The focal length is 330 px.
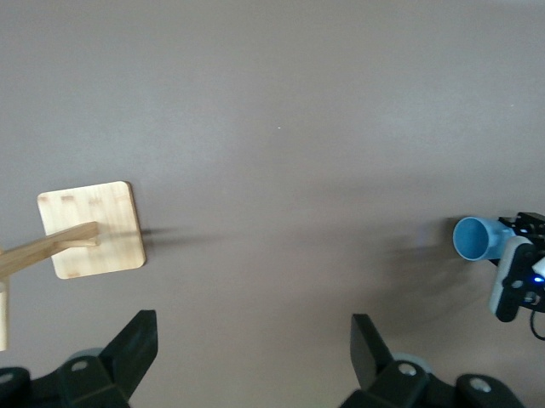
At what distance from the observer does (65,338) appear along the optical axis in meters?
0.62

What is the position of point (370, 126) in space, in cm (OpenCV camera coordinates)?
(17.1, -14.7, 59.5)

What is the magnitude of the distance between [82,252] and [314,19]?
1.903 ft

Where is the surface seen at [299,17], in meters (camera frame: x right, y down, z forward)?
(0.042, -0.328, 0.564)

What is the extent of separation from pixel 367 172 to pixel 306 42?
254 mm

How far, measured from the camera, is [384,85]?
1.925 feet

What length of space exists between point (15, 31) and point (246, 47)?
0.38m

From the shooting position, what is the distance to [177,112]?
1.880 ft

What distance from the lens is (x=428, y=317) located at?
2.134 ft

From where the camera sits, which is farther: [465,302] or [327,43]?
[465,302]

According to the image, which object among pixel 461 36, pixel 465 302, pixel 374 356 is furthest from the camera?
pixel 465 302

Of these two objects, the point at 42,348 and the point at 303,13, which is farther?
the point at 42,348

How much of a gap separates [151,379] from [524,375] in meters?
0.76

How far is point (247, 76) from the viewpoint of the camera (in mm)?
572

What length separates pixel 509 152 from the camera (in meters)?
0.62

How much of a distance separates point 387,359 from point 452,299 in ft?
2.07

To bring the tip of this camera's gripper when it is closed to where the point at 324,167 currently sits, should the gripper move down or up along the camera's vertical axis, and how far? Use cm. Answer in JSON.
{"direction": "up", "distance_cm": 13.6}

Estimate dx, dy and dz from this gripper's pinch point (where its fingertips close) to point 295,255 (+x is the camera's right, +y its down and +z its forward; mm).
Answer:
(48, 27, 455)

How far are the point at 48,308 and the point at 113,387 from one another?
656mm

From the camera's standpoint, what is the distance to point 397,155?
60.5 centimetres

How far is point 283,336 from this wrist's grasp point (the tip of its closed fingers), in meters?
0.51

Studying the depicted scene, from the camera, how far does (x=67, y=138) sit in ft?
1.87

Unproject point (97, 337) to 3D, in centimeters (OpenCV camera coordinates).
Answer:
(-33.6, 24.7, 61.9)

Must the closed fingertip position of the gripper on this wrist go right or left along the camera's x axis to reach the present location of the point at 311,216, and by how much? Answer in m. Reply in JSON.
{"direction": "right", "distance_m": 0.077}

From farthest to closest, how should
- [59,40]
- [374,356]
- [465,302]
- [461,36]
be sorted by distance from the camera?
1. [465,302]
2. [461,36]
3. [59,40]
4. [374,356]

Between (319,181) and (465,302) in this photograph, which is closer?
(319,181)

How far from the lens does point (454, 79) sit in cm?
59.3
